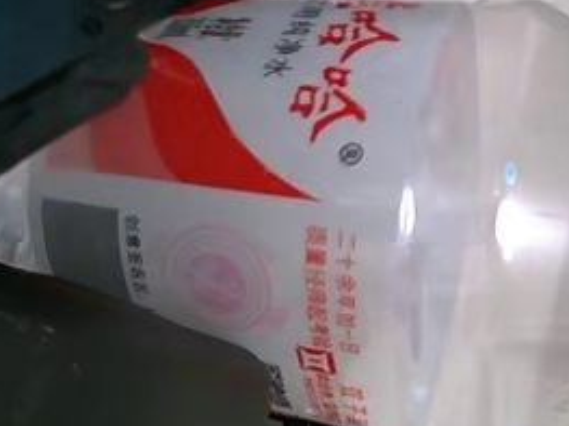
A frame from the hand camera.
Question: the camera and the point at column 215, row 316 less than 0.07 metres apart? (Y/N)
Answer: N

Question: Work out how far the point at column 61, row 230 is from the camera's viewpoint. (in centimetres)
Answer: 10.0 centimetres.

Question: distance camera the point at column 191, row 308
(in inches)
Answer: Around 3.7 inches.

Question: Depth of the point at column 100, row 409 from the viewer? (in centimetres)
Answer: Roughly 7.2 centimetres.

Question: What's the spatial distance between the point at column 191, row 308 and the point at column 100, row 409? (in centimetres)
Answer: Somewhere around 2.4 centimetres.

